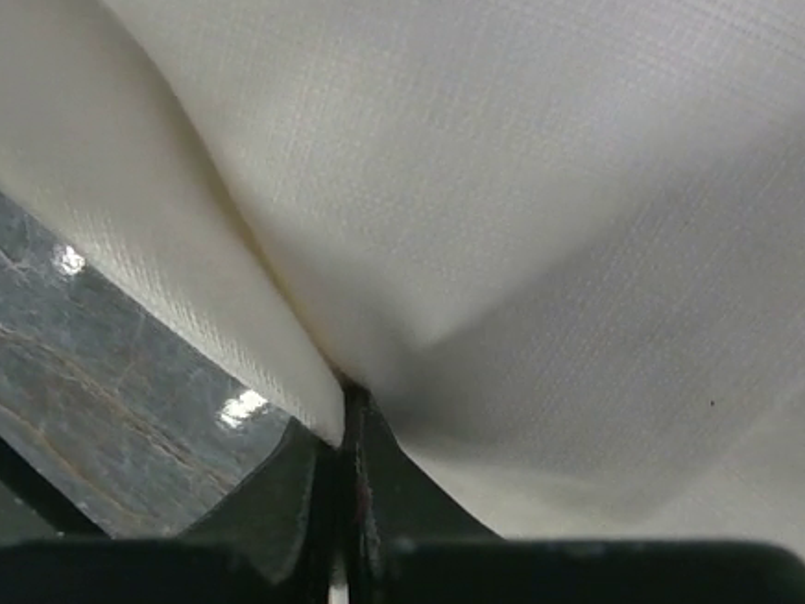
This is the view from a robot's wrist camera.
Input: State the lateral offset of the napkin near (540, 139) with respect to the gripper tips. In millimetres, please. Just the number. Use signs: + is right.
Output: 28
